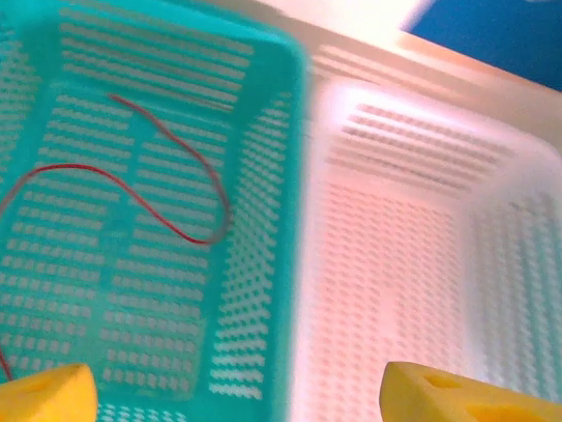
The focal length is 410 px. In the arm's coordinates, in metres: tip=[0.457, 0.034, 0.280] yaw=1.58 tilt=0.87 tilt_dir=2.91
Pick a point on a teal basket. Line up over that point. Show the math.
Teal basket: pixel (179, 326)
Where the gripper would land: (153, 394)
Error right in the image ~ 0.019 m
Error up in the image ~ 0.055 m
Image right, in the arm's axes = (cos(yaw), sin(yaw)) = (cos(1.58), sin(1.58)) = (-0.009, 1.000)
Image up, in the arm's axes = (-sin(yaw), cos(yaw)) = (-1.000, -0.009)
Move = error right * image right + error up * image up = 0.019 * (-0.009, 1.000) + 0.055 * (-1.000, -0.009) = (-0.055, 0.019) m
Goal = tip + move = (0.457, 0.034) + (-0.055, 0.019) = (0.402, 0.053) m
Length of the move = sqrt((-0.055)**2 + 0.019**2) = 0.058 m
Lined up already (within 0.02 m)? 0.058 >= 0.02, so no
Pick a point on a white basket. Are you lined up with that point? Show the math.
White basket: pixel (434, 246)
Where the gripper would land: (153, 394)
Error right in the image ~ 0.289 m
Error up in the image ~ 0.145 m
Image right, in the arm's axes = (cos(yaw), sin(yaw)) = (cos(1.58), sin(1.58)) = (-0.009, 1.000)
Image up, in the arm's axes = (-sin(yaw), cos(yaw)) = (-1.000, -0.009)
Move = error right * image right + error up * image up = 0.289 * (-0.009, 1.000) + 0.145 * (-1.000, -0.009) = (-0.148, 0.288) m
Goal = tip + move = (0.457, 0.034) + (-0.148, 0.288) = (0.309, 0.322) m
Length of the move = sqrt((-0.148)**2 + 0.288**2) = 0.324 m
Lined up (within 0.02 m)? 0.324 >= 0.02, so no
